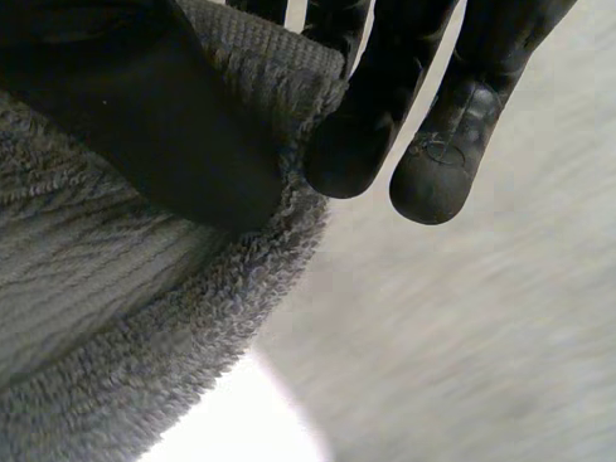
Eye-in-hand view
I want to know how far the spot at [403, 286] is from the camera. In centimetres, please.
Estimated at 66.2 centimetres.

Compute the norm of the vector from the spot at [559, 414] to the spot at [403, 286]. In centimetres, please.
Straight line: 25.7 centimetres.

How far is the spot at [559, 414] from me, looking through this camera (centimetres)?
It's 66.2 centimetres away.

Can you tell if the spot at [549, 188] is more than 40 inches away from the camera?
no

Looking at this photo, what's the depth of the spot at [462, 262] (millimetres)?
642 millimetres, roughly.

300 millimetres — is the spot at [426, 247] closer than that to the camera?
no

